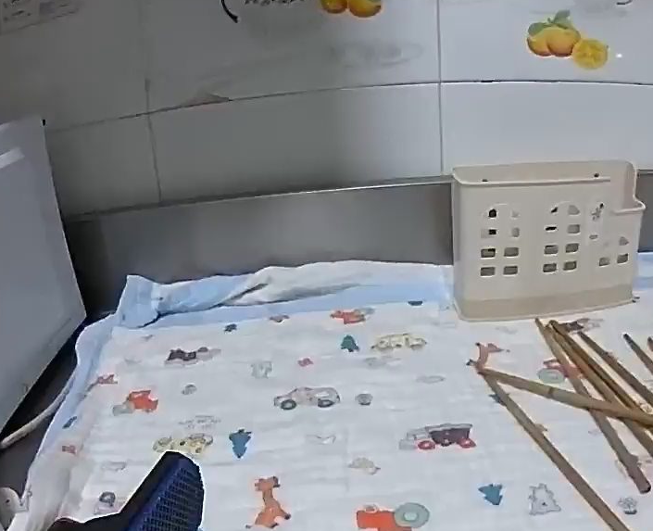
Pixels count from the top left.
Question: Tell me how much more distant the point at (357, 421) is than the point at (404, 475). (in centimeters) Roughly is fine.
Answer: 6

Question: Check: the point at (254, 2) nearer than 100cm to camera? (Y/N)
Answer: Y.

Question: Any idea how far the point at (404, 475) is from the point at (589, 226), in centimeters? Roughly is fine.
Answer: 30

